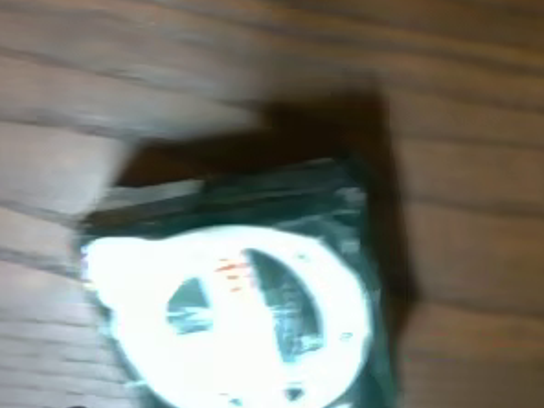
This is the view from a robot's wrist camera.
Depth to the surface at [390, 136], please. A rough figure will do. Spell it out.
Fourteen centimetres

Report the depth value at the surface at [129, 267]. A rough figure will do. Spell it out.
Fourteen centimetres

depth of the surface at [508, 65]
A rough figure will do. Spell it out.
Thirteen centimetres

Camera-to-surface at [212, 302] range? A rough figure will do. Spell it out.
Fourteen centimetres

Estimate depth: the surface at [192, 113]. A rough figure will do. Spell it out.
Fifteen centimetres

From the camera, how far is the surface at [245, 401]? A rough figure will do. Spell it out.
Fourteen centimetres

